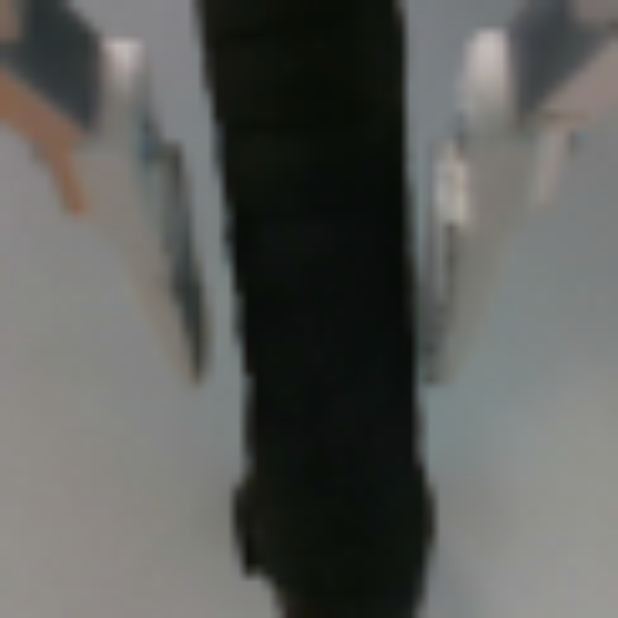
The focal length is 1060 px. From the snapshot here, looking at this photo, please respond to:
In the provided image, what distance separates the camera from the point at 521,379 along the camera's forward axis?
331 millimetres

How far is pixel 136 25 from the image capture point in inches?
12.47

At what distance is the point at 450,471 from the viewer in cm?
33.3

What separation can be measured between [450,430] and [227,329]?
0.250 feet

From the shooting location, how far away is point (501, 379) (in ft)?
1.087

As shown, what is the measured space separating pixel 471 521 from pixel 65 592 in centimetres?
12.7

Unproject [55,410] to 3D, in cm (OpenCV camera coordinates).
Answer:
(-7.7, 3.1, 32.6)

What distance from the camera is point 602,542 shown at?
0.334 m

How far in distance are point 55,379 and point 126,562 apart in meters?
0.060

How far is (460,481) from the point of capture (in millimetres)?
333

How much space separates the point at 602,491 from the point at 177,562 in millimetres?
134

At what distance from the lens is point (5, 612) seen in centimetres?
33.1

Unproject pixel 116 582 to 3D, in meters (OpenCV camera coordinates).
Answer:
(-0.059, 0.084, 0.330)

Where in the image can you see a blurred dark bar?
(329, 298)

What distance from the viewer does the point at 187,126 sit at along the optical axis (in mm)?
320
